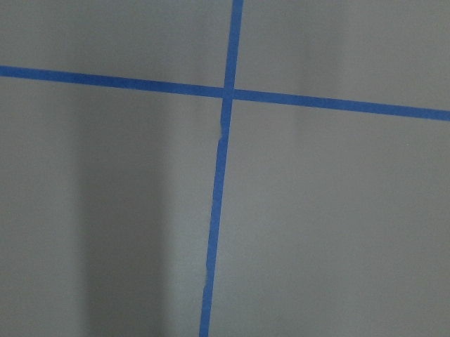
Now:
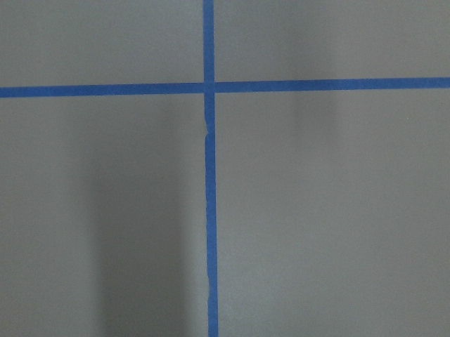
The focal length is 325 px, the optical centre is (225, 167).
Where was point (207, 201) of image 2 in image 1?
[214, 200]
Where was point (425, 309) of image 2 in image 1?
[394, 311]
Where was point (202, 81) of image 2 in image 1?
[222, 86]
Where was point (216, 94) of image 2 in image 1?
[233, 100]
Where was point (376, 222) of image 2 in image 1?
[363, 233]
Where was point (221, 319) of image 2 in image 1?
[214, 306]
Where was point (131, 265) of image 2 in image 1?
[135, 251]
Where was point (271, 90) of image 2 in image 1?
[285, 103]
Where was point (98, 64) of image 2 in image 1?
[122, 57]
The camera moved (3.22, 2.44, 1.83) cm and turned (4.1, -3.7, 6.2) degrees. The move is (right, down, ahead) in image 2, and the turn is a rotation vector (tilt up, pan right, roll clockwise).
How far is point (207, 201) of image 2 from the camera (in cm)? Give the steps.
Match in image 1: (214, 200)
Lens distortion: small
Corrected for the turn = (214, 200) rotated by (-4.1, 3.7, -6.2) degrees = (240, 224)
Shift in x = 240 - 207 = 33 px
Pixels from centre = 240 - 225 = 15 px
Depth = (focal length * move right - pixels from centre * move ahead) / shift = (325 * 3.22 - 15 * 1.83) / 33 = (1046.5 - 27.45) / 33 = 1019.05 / 33 = 30.9 cm
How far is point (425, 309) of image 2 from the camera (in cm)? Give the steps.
Match in image 1: (394, 311)
Lens distortion: small
Corrected for the turn = (394, 311) rotated by (-4.1, 3.7, -6.2) degrees = (445, 324)
Shift in x = 445 - 425 = 20 px
Pixels from centre = 445 - 225 = 220 px
Depth = (focal length * move right - pixels from centre * move ahead) / shift = (325 * 3.22 - 220 * 1.83) / 20 = (1046.5 - 402.6) / 20 = 643.9 / 20 = 32.2 cm
